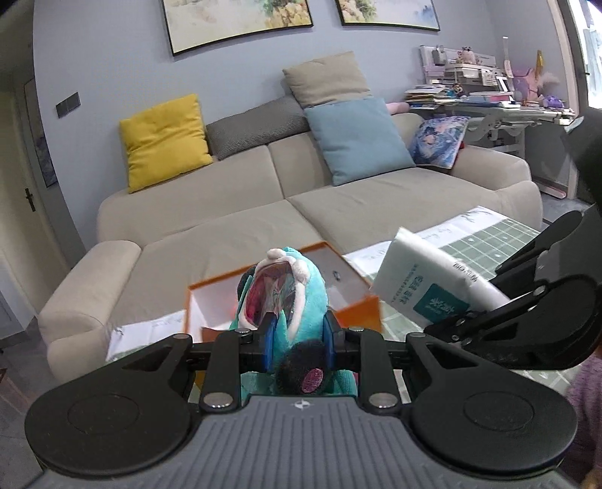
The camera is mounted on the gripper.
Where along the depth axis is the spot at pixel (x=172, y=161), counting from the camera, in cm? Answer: about 112.7 cm
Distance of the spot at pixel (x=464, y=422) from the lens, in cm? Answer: about 4.6 cm
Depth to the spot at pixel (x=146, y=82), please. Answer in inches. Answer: about 42.2 in
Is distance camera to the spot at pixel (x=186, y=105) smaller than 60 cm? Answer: no
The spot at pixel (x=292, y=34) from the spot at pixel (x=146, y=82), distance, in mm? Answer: about 805 mm
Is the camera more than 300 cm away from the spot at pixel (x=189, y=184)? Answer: no
